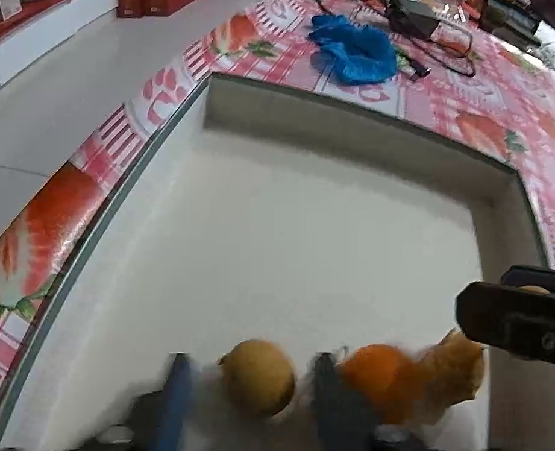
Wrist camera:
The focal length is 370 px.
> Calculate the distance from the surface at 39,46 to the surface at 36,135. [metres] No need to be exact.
0.61
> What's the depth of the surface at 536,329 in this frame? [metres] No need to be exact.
0.08
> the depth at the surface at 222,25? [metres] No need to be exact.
0.27
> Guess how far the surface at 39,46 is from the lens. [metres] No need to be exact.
1.25
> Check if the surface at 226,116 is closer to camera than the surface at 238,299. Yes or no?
No.
